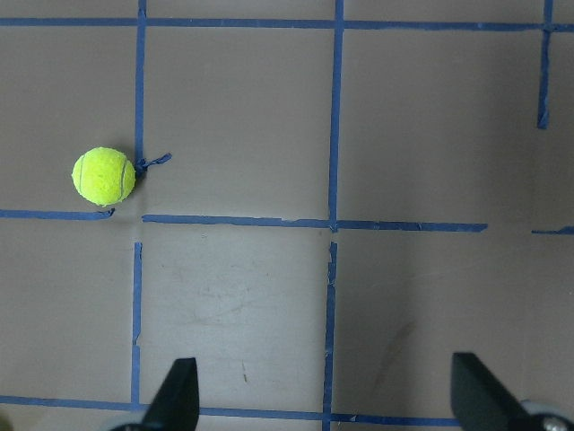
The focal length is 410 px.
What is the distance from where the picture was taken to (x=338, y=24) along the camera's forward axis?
49.4 centimetres

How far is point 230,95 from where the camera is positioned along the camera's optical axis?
502 millimetres

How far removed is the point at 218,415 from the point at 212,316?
0.12 m

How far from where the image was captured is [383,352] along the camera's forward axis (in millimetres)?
506

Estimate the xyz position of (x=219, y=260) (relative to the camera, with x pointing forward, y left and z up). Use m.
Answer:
(0.510, 0.088, -0.057)

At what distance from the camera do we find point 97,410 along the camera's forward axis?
0.52 metres

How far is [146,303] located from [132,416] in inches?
5.69

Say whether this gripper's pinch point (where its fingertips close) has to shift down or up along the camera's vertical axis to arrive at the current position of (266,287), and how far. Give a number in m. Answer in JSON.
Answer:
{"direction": "down", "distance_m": 0.031}

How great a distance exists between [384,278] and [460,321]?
10.5 centimetres

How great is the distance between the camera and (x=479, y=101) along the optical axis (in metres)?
0.49

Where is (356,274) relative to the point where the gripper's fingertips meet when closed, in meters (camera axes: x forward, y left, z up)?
(0.344, -0.068, -0.014)

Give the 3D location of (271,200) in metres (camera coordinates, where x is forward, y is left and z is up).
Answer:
(0.505, 0.024, 0.017)

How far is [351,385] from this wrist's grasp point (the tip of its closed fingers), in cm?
38.5

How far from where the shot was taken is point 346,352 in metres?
0.51

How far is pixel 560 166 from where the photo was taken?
490 mm

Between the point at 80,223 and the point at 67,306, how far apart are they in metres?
0.11

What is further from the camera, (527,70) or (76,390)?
(76,390)

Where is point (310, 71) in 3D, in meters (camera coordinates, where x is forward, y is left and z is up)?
(0.497, -0.024, 0.172)

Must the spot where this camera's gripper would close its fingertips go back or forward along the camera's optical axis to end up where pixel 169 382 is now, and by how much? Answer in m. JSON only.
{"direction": "back", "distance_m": 0.034}

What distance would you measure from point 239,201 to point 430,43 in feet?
0.97

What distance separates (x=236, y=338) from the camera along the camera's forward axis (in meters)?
0.51

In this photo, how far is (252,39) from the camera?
1.635 feet

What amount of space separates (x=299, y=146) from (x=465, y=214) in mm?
215
